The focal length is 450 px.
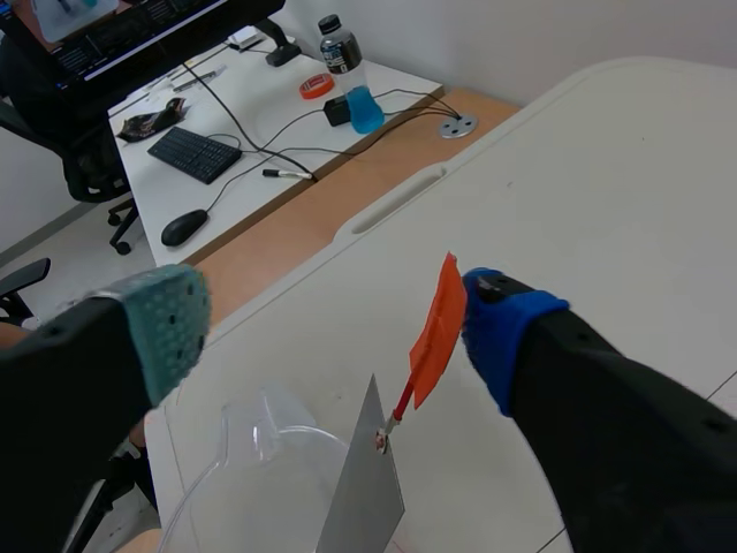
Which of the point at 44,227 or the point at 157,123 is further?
the point at 44,227

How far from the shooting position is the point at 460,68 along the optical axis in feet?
2.94

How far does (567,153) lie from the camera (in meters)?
0.37

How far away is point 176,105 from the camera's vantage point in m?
1.37

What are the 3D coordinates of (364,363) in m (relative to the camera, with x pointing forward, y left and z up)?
(0.312, 0.007, -0.062)

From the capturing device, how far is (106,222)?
2.64m

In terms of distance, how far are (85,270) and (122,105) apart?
1.12 m

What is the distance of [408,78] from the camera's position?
100.6 centimetres

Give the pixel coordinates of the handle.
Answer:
(437, 334)

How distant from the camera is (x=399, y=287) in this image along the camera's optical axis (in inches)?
13.58

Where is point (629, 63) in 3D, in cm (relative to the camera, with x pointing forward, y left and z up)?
(42.3, -24.2, 20.0)

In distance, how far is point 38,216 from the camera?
2708 millimetres

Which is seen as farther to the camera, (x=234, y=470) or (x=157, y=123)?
(x=157, y=123)

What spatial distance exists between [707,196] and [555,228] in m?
0.10

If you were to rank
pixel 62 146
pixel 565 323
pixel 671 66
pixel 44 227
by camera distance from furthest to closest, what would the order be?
pixel 44 227 → pixel 62 146 → pixel 671 66 → pixel 565 323

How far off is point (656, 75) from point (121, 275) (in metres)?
2.37

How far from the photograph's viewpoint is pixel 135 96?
5.471ft

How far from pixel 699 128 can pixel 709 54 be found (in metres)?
0.25
